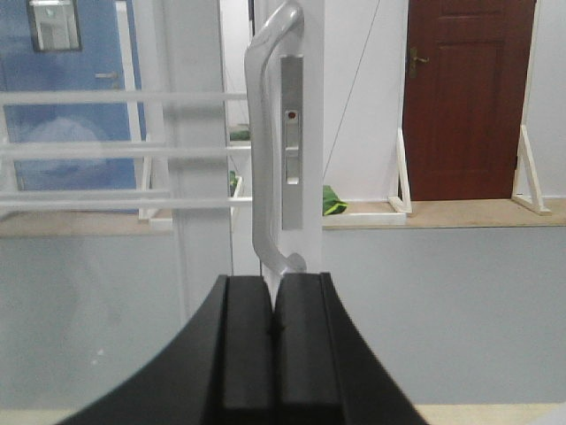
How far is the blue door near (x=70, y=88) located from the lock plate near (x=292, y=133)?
I'd say 0.27m.
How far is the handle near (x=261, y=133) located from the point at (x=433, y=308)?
I'd say 1.65m.
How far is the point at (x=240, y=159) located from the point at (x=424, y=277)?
I'd say 1.86m.
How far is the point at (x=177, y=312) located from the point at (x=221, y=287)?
I'd say 0.51m.
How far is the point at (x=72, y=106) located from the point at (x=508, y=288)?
I'd say 2.06m.
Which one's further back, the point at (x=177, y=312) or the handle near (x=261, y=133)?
Probably the point at (x=177, y=312).
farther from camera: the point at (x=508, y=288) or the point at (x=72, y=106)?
It's the point at (x=508, y=288).
